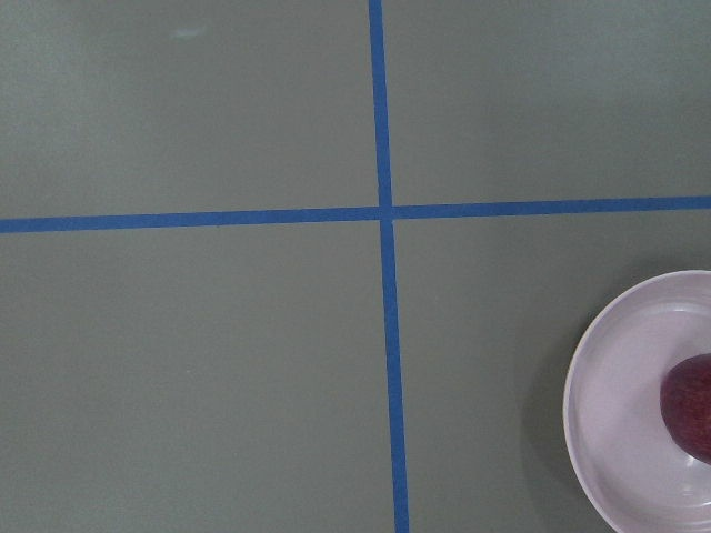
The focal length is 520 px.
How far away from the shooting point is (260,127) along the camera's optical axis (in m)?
0.392

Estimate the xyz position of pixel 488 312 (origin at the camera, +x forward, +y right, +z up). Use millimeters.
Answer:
(385, 99, -33)

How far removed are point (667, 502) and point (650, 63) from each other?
33.5cm

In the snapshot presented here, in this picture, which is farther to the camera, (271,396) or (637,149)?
(637,149)

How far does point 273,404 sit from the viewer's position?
0.374 m

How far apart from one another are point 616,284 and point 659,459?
0.429 feet

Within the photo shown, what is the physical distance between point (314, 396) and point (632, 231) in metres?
0.271

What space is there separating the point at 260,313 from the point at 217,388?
0.202 ft

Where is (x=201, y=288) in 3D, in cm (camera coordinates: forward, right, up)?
(38.0, -11.3, -1.4)

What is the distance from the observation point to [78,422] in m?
0.368

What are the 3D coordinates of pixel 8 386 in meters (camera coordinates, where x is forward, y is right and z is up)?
(0.369, -0.249, -0.085)

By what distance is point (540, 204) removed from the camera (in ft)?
1.293

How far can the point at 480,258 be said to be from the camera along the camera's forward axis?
389mm

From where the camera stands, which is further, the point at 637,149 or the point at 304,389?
the point at 637,149

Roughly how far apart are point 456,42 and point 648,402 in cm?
30.9

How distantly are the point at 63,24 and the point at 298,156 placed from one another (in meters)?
0.207

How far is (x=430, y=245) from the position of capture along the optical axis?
0.388 meters

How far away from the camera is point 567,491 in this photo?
376 millimetres

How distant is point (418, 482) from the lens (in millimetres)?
373

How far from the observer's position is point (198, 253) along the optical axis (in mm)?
382

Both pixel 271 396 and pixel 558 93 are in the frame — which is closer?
pixel 271 396
